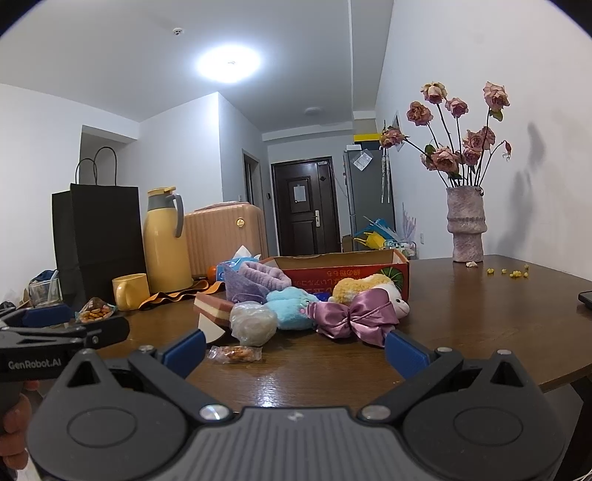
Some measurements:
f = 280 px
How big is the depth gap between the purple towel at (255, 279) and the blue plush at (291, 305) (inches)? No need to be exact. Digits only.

4

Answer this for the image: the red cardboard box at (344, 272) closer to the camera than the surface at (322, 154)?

yes

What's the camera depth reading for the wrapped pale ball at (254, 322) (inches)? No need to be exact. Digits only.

13

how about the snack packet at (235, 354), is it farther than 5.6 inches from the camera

yes

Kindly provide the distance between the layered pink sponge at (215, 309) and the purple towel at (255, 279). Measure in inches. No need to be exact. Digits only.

5

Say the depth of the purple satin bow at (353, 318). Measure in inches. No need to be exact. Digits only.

13

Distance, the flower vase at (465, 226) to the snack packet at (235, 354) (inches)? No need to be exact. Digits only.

30

